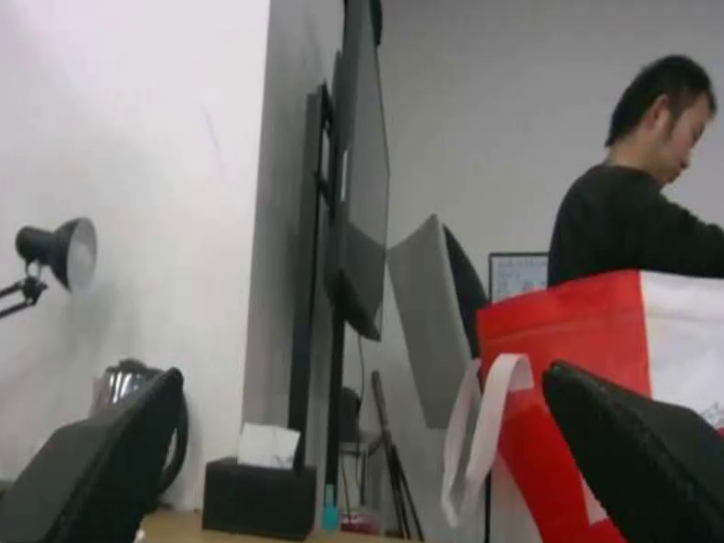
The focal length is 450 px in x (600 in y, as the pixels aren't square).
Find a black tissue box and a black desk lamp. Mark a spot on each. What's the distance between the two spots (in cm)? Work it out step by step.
Black tissue box: at (248, 499), depth: about 84.5 cm
Black desk lamp: at (66, 250), depth: about 84.4 cm
Difference across the image: about 49.0 cm
Depth difference = 84.5 - 84.4 = 0.1 cm
Total distance = sqrt(difference across the image^2 + depth difference^2) = sqrt(49.0^2 + 0.1^2) = 49.0 cm
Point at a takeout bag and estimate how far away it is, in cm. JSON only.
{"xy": [679, 339], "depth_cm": 32.1}
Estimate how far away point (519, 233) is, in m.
3.10
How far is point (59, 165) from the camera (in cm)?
112.7
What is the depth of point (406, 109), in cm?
337.4
